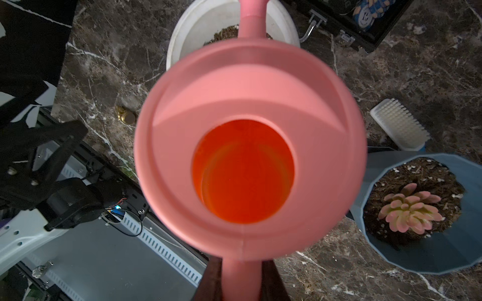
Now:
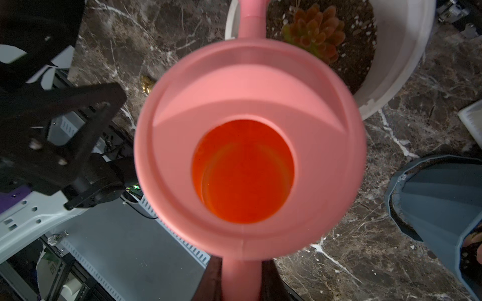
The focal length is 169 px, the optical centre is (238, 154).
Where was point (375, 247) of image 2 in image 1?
[331, 235]
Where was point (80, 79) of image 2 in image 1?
[62, 114]
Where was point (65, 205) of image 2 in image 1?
[45, 227]
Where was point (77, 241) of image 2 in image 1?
[63, 271]
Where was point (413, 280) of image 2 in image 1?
[367, 261]
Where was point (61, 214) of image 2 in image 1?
[42, 235]
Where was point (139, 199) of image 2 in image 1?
[121, 218]
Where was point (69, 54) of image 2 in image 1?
[52, 94]
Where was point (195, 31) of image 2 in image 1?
[159, 66]
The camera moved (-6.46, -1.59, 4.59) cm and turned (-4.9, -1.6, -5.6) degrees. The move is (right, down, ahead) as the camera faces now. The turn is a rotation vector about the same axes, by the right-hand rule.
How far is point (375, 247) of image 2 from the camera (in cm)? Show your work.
Match in image 1: (331, 235)
Lens distortion: small, but non-square pixels can throw off triangulation
Depth by eye ≈ 30.9 cm
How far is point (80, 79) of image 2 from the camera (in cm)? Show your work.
Match in image 1: (62, 114)
Lens distortion: small
With the camera's turn undone = (62, 114) rotated by (4.9, 1.6, 5.6) degrees = (72, 83)
Parallax in x = 72 - 80 = -8 px, too small to triangulate
Depth by eye ≈ 42.3 cm
